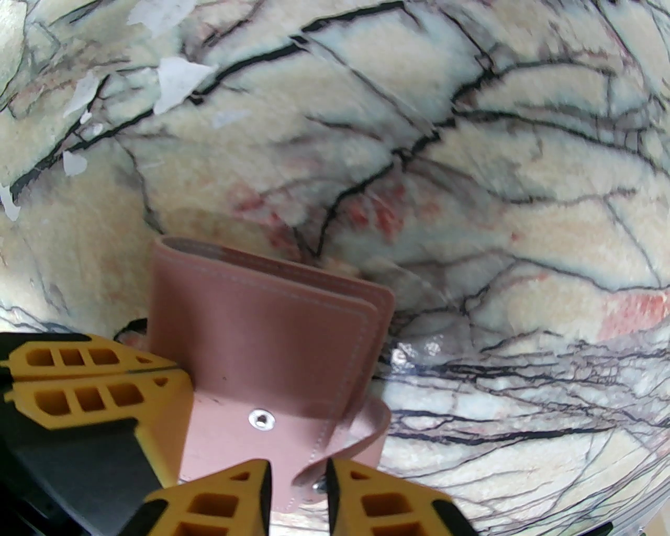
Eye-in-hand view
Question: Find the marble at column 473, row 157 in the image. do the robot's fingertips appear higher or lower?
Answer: Lower.

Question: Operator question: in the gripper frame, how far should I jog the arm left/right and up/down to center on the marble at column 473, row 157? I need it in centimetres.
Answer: Right by 5.2 centimetres, up by 7.2 centimetres.

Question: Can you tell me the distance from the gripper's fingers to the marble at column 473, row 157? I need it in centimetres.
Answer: 10.0 centimetres.

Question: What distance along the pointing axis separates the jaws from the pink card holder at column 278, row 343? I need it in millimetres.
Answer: 24 millimetres.

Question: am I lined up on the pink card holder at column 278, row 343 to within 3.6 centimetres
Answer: Yes.

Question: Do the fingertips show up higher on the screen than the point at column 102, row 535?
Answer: Yes.

